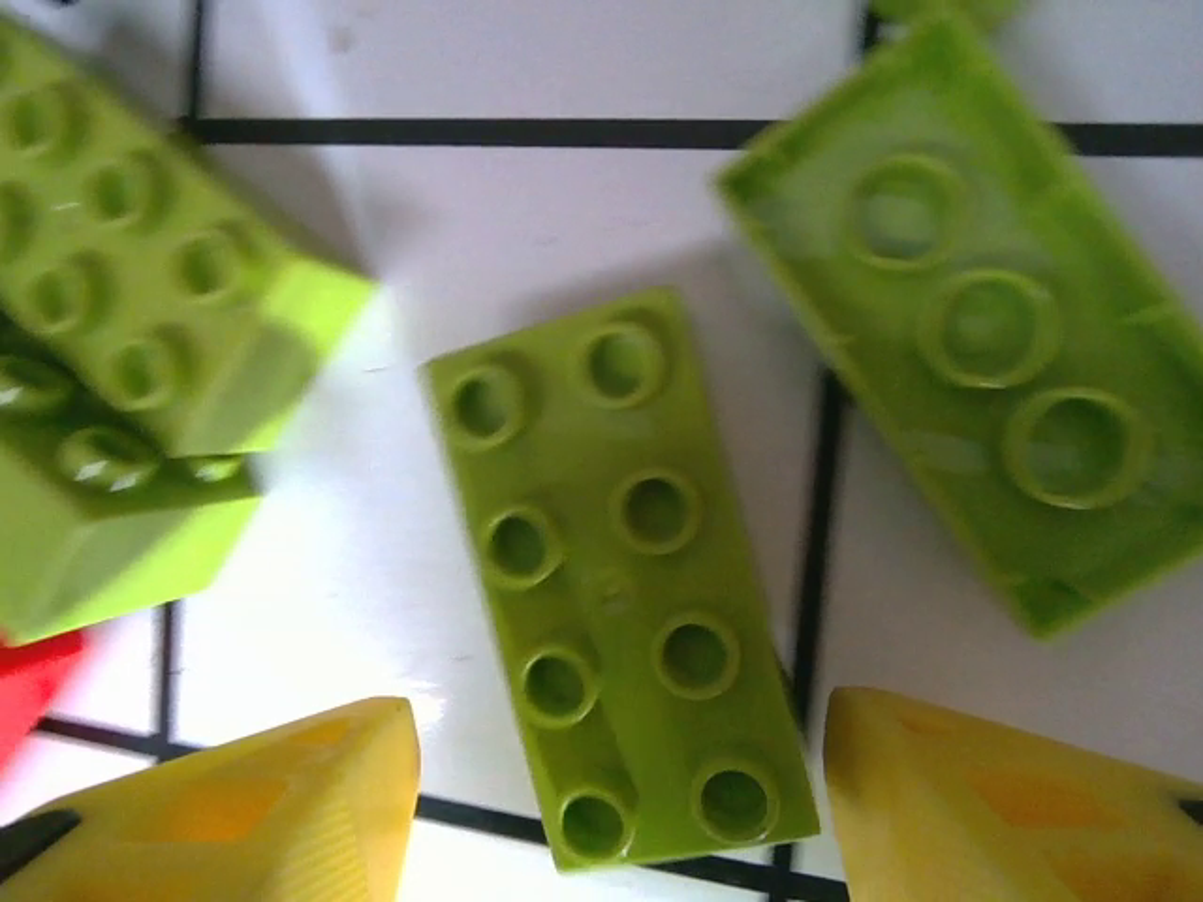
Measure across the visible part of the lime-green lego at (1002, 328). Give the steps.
Real size ≈ 6.5 cm
Opposite edges: (833, 94), (1171, 562)
Apparent size = √((1171 − 833)² + (562 − 94)²) = 577 px
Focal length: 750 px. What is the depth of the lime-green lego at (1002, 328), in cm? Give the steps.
Depth = focal length × real size / apparent size = 750 × 6.5 / 577 = 8.4 cm
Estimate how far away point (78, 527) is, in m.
0.085
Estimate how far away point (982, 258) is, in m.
0.086
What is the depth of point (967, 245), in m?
0.086
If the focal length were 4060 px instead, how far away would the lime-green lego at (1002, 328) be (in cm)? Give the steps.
Depth = focal length × real size / apparent size = 4060 × 6.5 / 577 = 45.7 cm
